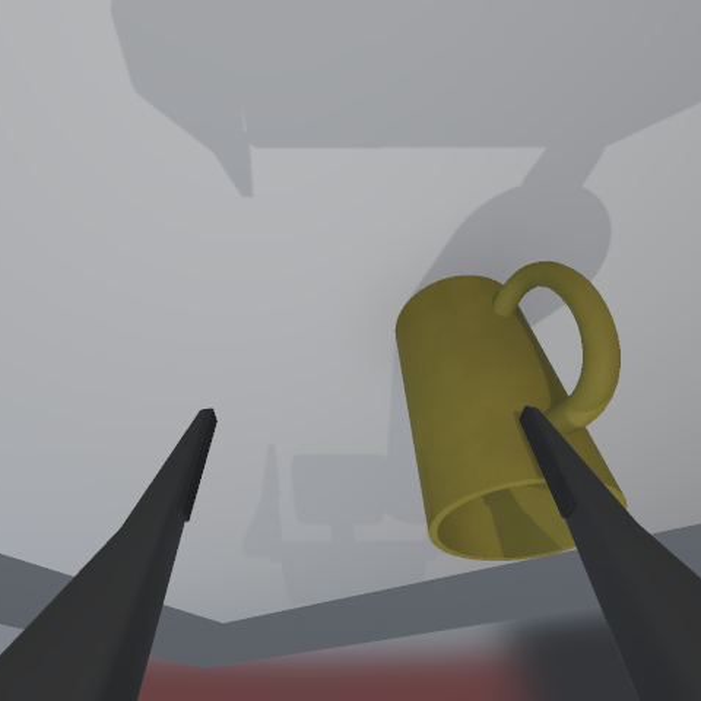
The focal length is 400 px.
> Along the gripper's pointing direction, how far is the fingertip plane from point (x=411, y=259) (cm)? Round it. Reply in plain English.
Measured along the approach axis, the fingertips are short of point (x=411, y=259) by 9 cm.
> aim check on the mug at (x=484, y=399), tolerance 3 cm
Nope
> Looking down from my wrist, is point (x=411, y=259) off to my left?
Nope
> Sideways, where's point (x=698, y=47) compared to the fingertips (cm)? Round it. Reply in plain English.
Centering the tool tip on point (x=698, y=47) calls for a sideways translation of 12 cm to the right.
